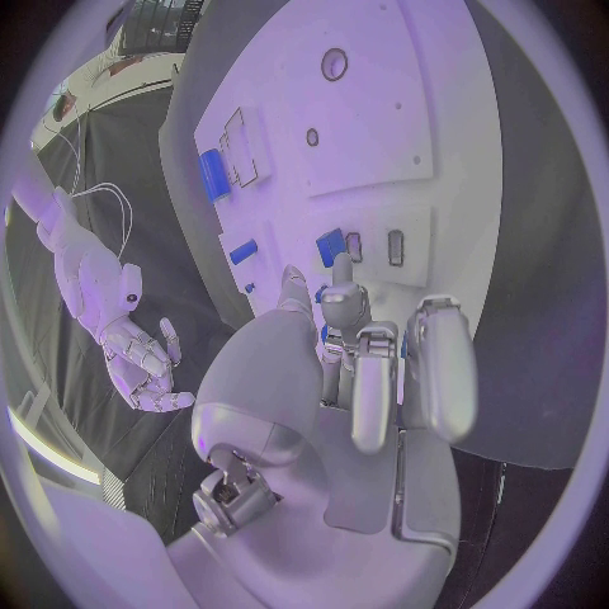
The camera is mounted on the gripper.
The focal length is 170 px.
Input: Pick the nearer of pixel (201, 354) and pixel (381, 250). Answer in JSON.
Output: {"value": "pixel (381, 250)"}
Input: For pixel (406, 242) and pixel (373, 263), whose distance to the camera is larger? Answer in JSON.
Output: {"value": "pixel (373, 263)"}
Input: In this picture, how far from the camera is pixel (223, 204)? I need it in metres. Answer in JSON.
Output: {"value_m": 0.256}
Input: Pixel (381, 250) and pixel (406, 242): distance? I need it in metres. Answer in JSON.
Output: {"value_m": 0.022}
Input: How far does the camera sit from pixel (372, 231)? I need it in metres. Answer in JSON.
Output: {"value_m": 0.129}
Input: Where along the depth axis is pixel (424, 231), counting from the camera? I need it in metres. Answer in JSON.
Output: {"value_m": 0.102}
